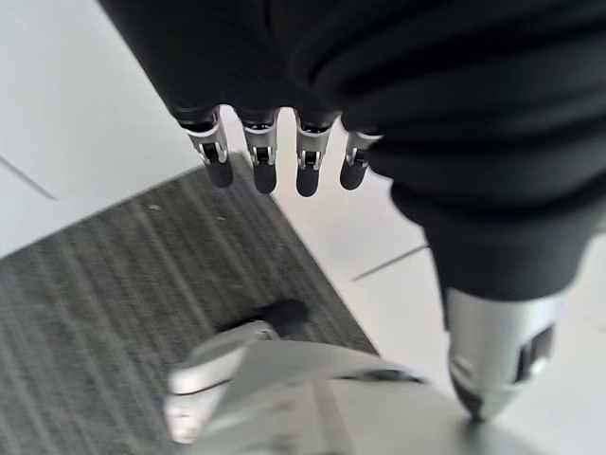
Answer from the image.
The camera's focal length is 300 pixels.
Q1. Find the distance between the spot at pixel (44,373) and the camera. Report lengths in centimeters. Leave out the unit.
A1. 52

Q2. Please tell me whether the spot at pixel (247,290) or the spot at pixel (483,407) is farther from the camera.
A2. spot at pixel (247,290)

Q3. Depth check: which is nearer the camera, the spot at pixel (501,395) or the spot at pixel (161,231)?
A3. spot at pixel (501,395)

